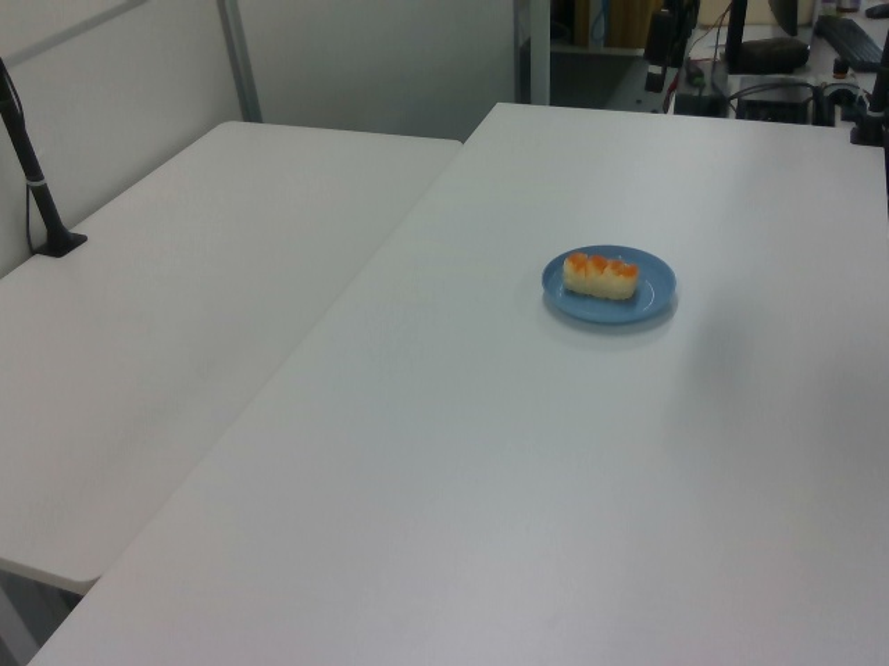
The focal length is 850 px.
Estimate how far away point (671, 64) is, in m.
1.124
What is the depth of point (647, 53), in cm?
101.2
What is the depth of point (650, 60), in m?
1.015
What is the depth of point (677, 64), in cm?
112.1
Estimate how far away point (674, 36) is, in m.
1.023
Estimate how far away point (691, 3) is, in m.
1.049
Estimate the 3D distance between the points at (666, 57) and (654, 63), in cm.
1.4
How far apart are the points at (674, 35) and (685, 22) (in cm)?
2.0
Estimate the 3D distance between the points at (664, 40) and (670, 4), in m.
0.046
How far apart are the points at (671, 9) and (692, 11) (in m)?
0.048
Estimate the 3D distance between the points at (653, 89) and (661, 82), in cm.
1.3
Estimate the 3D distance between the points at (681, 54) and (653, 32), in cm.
13.0
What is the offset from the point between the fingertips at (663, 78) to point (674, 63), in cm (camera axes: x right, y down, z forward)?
2.2, -2.8, 2.6
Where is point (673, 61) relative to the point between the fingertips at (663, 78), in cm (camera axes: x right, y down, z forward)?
2.0, -3.0, 2.6
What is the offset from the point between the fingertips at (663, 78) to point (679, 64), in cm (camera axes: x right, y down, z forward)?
2.8, -2.6, 2.4
